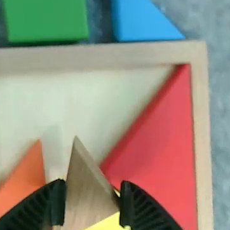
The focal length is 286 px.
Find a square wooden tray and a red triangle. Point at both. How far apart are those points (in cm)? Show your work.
Square wooden tray: at (72, 52), depth ~ 12.5 cm
Red triangle: at (160, 161), depth ~ 14.1 cm
Gap across the image ~ 6.5 cm
Depth gap = 14.1 - 12.5 = 1.6 cm
Straight-line distance = sqrt(gap across the image**2 + depth gap**2) = sqrt(6.5**2 + 1.6**2) = 6.7 cm
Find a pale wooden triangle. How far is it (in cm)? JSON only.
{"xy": [83, 188], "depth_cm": 11.1}
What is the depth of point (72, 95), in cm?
13.5
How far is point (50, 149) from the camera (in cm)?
13.4
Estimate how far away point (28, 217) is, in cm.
9.6
